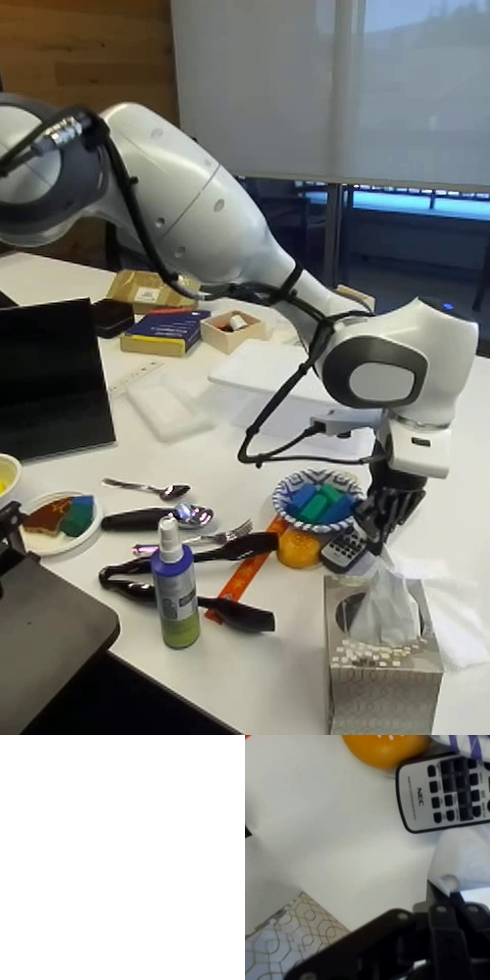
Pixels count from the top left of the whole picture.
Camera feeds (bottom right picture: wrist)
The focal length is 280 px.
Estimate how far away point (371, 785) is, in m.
0.22
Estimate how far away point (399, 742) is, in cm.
18.7
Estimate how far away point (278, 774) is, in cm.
23.0
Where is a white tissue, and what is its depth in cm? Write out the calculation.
Position in the image: (465, 859)
Edges: (454, 829), (466, 890)
Apparent size = √((466 − 454)² + (890 − 829)²) = 62 px
Actual size ≈ 3.5 cm
Depth = focal length × actual size ÷ apparent size = 280 × 3.5 ÷ 62 = 15.8 cm
